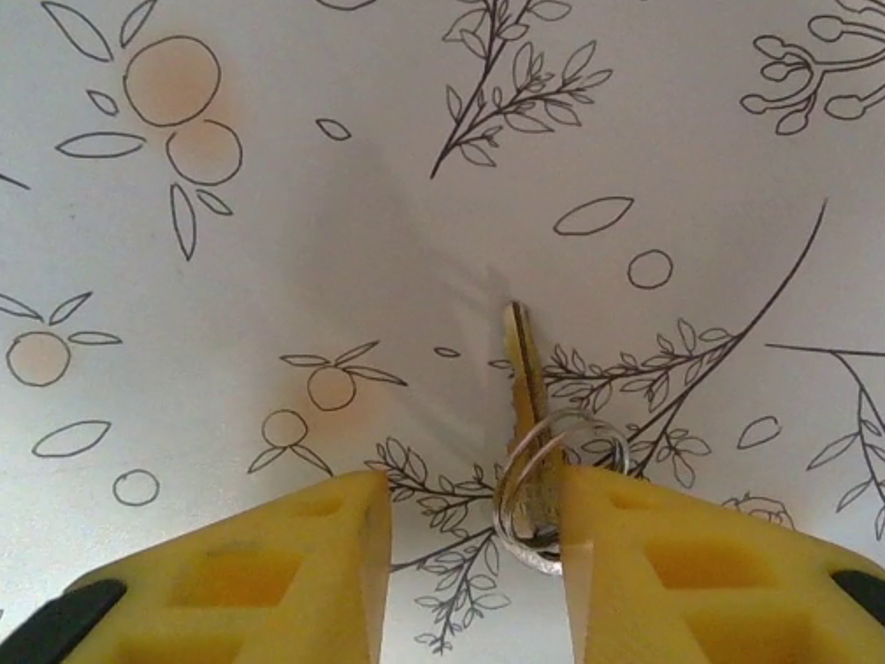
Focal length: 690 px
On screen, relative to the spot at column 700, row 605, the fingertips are higher.
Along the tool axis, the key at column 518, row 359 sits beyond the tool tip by 1.1 centimeters.
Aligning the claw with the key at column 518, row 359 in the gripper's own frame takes 0.6 centimeters to the right and 1.6 centimeters up.
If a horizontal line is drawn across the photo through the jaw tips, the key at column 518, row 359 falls above it.
